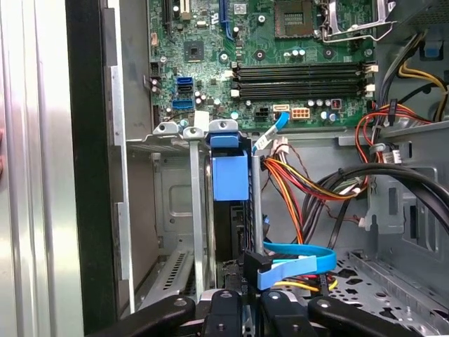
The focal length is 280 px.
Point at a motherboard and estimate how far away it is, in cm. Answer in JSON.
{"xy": [247, 61], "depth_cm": 30.9}
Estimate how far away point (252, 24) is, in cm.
30.9
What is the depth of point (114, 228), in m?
0.156
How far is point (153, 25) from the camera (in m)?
0.308
